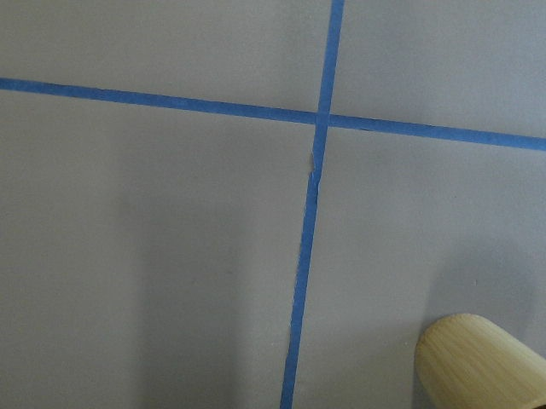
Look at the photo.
The distance between the camera and the spot at x=530, y=195 comes out to 13 in.
Relative to the camera, the spot at x=345, y=123 sits at a depth of 13 in.
The spot at x=424, y=20 sits 13 in from the camera.
Along the camera's viewing axis, the spot at x=322, y=69 is 13 in out.
The actual distance between the spot at x=424, y=20 and the spot at x=322, y=69 is close to 4 in.
The spot at x=531, y=15 appears at a camera distance of 13 in.
The depth of the spot at x=304, y=297 is 13 in.
The camera is separated from the spot at x=394, y=391 by 13 in.
